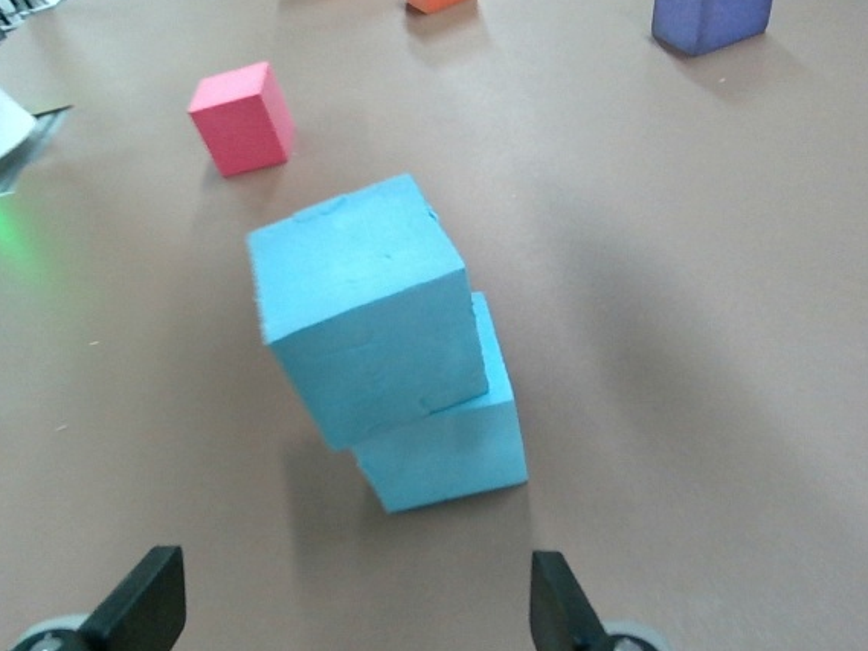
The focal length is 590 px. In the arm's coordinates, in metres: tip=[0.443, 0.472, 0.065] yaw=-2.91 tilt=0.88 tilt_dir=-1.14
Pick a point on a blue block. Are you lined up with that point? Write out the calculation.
Blue block: at (362, 285)
Spot straight below the gripper: (422, 642)
Error right in the image ≈ 0.011 m (measured parallel to the ground, though from here the point appears left of the landing spot)
Error up in the image ≈ 0.066 m
Image right, in the arm's axes = (cos(yaw), sin(yaw)) = (cos(-2.91), sin(-2.91)) = (-0.973, -0.230)
Image up, in the arm's axes = (-sin(yaw), cos(yaw)) = (0.230, -0.973)
Move = error right × image right + error up × image up = 0.011 × (-0.973, -0.230) + 0.066 × (0.230, -0.973) = (0.004, -0.067) m
Target = tip + move = (0.443, 0.472) + (0.004, -0.067) = (0.447, 0.405) m
Length of the move = √(0.004² + (-0.067)²) = 0.067 m
Lined up (within 0.02 m)? 0.067 ≥ 0.02, so no
